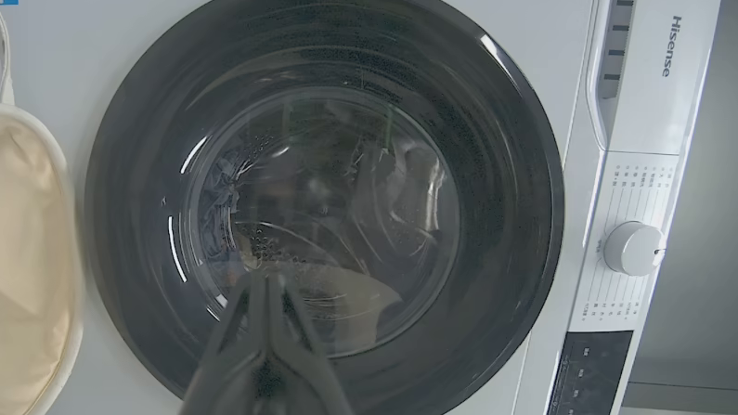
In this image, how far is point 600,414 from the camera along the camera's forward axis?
0.582 metres

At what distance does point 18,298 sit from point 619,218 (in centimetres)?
66.0

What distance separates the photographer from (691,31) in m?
0.508

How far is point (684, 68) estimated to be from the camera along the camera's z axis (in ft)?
1.696

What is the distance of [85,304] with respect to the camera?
0.489 meters

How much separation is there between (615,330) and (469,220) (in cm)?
22.9

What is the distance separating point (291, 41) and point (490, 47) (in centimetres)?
18.0

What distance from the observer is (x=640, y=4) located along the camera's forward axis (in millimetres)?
486

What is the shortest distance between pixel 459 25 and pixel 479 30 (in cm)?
1.9

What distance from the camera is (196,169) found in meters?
0.477

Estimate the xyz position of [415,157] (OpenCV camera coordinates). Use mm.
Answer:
(46, -52, 510)

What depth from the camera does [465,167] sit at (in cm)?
48.3

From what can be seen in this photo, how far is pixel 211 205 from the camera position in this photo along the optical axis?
50.0cm

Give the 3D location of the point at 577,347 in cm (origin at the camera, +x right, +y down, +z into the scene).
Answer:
(23.3, 16.1, 56.5)

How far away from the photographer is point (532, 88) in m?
0.459

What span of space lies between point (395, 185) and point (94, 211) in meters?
0.321

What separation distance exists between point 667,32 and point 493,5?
6.94 inches

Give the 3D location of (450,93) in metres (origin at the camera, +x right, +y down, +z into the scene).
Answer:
(0.074, -0.107, 0.463)
